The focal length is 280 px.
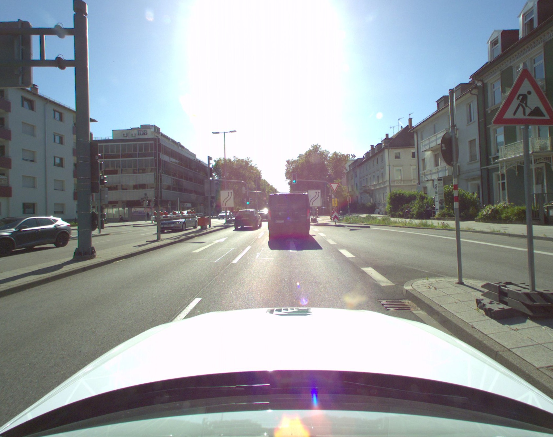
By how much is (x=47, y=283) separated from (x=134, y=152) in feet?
192

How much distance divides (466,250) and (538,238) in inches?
158

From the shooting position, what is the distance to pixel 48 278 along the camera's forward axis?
6.05 m

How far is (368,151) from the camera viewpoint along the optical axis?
2470 inches

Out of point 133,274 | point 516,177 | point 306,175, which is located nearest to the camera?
point 133,274

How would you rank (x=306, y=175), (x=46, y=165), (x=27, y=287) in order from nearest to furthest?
(x=27, y=287) → (x=46, y=165) → (x=306, y=175)

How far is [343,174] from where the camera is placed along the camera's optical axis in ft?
255

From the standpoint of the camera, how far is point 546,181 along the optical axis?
57.2 ft

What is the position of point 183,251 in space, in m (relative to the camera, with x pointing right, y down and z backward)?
(-3.36, 1.16, -10.25)

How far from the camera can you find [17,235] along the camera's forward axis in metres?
11.4

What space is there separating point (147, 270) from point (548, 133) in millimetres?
24050

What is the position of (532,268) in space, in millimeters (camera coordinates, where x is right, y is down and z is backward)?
(5272, 1009, -5548)

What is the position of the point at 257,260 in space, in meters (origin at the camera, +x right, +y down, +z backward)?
(-0.52, 1.15, -7.82)

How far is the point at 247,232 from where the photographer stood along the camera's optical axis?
17193 millimetres

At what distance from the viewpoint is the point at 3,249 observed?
11008mm

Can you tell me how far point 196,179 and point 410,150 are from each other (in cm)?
5719

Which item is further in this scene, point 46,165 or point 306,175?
point 306,175

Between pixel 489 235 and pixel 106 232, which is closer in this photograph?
pixel 489 235

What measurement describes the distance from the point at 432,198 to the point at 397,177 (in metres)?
16.7

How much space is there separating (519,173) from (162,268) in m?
24.4

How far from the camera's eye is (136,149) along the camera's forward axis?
5686cm

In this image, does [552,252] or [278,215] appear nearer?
[552,252]

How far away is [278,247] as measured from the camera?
1015 cm
